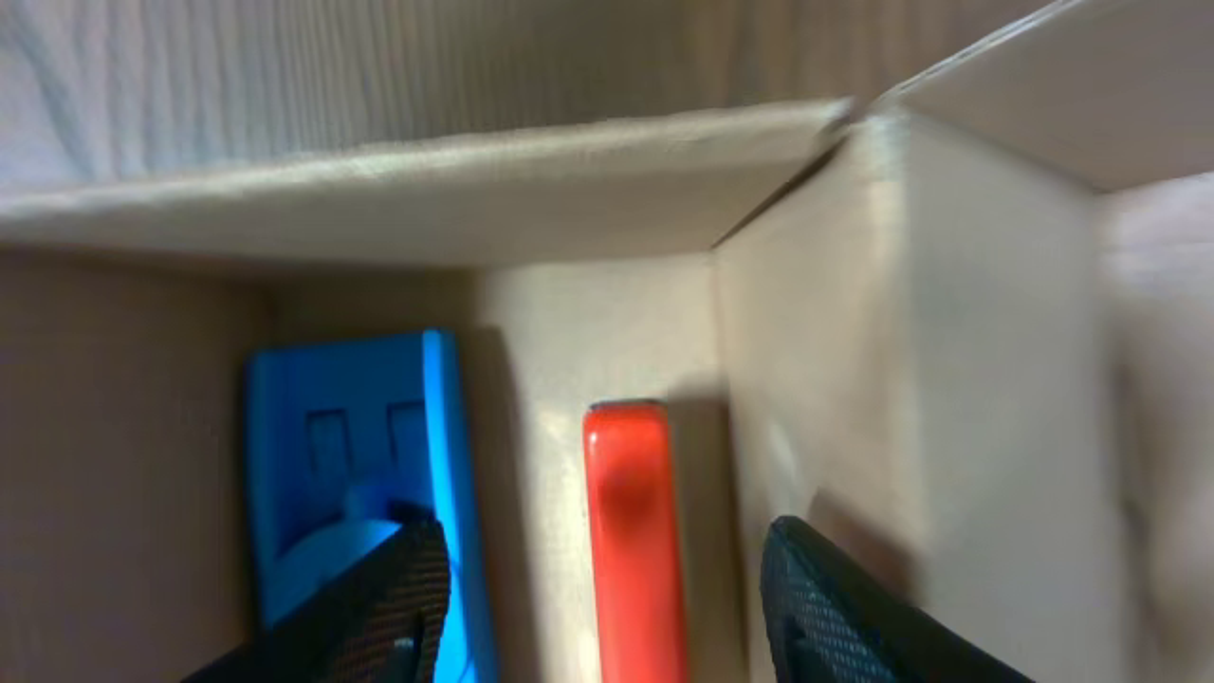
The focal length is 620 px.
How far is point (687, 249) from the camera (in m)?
0.173
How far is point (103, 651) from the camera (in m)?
0.118
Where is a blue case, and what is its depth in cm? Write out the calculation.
Pixel: (355, 429)
Edges: (251, 532), (475, 504)
Apparent size = √((475 - 251)² + (532 - 504)²) = 226 px
Physical size ≈ 5.7 cm
Distance = focal length × physical size / apparent size = 620 × 5.7 / 226 = 15.6 cm
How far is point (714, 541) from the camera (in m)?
0.181
